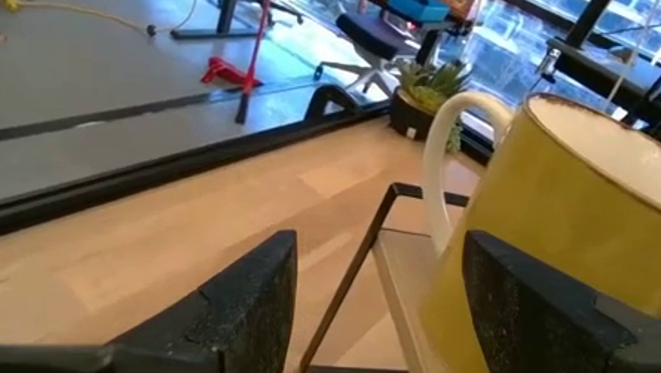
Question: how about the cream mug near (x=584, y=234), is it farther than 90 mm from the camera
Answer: Yes.

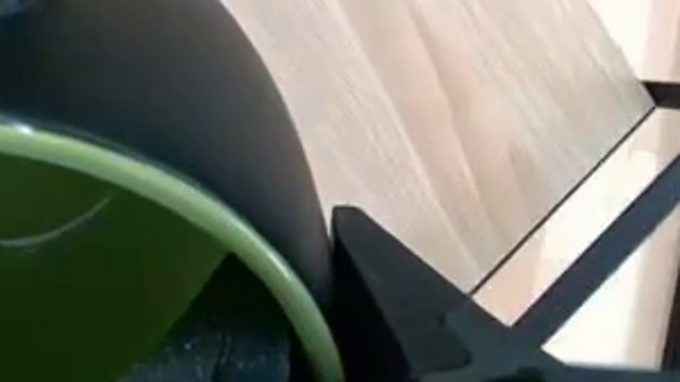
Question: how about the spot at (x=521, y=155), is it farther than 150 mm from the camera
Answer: Yes.

